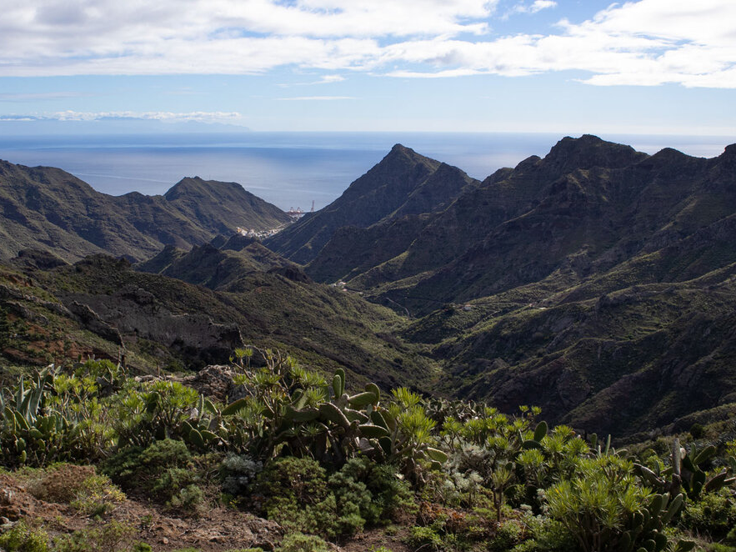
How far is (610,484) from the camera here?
694cm

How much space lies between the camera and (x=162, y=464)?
28.5 ft

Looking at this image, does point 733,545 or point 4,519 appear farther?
point 733,545

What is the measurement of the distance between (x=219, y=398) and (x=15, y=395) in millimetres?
5373

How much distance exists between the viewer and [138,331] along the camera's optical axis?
46404 mm

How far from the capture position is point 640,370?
2292 inches

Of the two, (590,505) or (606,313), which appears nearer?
(590,505)

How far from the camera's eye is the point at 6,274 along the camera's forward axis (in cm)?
4026

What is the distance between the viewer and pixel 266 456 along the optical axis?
9.13 meters

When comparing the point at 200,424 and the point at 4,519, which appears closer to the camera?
the point at 4,519

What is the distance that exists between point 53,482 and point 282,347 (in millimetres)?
49578

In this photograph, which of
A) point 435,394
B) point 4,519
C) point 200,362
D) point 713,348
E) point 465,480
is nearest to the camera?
point 4,519

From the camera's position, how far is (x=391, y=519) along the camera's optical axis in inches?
328

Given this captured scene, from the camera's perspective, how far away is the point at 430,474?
938 centimetres

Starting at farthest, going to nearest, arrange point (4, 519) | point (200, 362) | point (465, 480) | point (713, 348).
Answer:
point (713, 348), point (200, 362), point (465, 480), point (4, 519)

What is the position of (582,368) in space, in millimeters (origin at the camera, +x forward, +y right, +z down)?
(62230, 21694, 9542)

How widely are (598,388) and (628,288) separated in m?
23.9

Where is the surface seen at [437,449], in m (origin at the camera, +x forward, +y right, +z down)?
(10.08, 1.14, 2.94)

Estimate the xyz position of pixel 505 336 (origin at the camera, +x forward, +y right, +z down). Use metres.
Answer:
(81.18, 18.28, 8.19)

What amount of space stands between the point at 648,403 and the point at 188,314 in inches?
1617

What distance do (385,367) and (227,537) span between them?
218 ft

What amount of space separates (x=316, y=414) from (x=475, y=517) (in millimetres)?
2598

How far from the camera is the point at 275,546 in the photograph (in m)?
7.05
